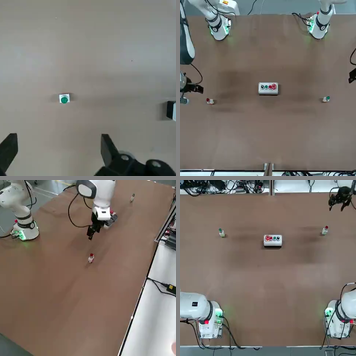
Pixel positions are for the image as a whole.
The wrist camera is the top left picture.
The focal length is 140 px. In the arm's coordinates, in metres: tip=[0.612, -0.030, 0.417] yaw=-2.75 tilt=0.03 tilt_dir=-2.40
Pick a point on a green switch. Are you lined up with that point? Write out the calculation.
Green switch: pixel (64, 99)
Spot straight below the gripper: (64, 90)
Error right in the picture ≈ -0.002 m
Error up in the picture ≈ -0.022 m
Picture right, in the arm's axes = (cos(yaw), sin(yaw)) = (cos(-2.75), sin(-2.75)) = (-0.924, -0.382)
Picture up, in the arm's axes = (-sin(yaw), cos(yaw)) = (0.382, -0.924)
Move = error right × picture right + error up × picture up = -0.002 × (-0.924, -0.382) + (-0.022) × (0.382, -0.924) = (-0.007, 0.021) m
Target = tip + move = (0.612, -0.030) + (-0.007, 0.021) = (0.605, -0.009) m
Distance to move = √((-0.007)² + 0.021²) = 0.022 m
Lined up (within 0.02 m)? 0.022 ≥ 0.02, so no
